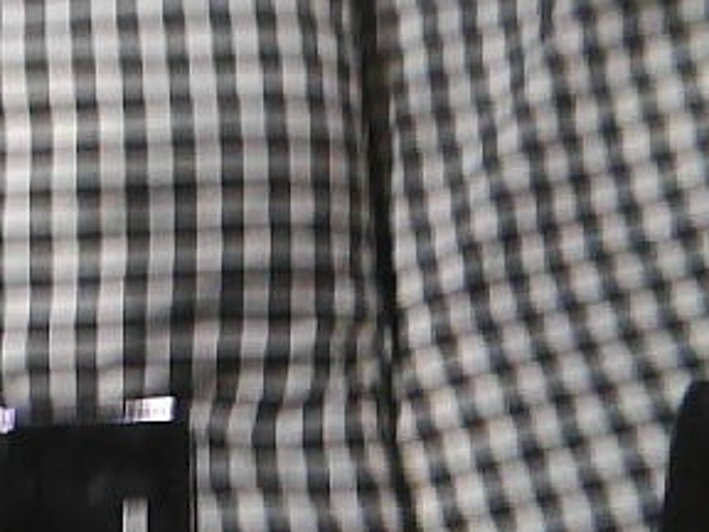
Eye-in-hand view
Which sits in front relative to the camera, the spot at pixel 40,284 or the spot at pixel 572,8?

spot at pixel 40,284

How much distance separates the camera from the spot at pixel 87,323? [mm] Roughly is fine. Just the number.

522

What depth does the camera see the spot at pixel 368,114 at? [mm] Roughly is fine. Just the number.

605

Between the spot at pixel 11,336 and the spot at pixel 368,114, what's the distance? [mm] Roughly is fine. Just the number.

206

